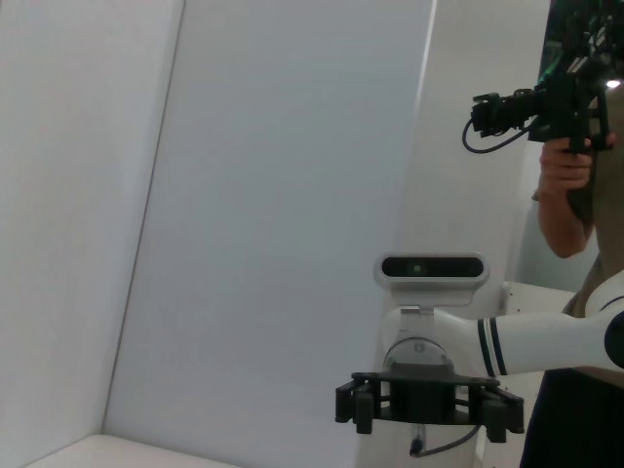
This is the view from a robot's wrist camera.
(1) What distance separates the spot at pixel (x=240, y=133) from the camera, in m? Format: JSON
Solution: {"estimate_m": 0.891}
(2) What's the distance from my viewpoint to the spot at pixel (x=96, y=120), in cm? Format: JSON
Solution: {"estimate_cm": 74.1}
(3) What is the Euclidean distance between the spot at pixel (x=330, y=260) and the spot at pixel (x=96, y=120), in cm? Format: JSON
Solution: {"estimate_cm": 36.7}
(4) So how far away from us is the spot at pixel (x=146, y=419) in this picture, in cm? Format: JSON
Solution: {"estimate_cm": 88.8}
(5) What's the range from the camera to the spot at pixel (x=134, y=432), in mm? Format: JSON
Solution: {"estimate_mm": 887}
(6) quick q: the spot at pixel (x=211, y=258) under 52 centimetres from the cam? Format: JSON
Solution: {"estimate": false}
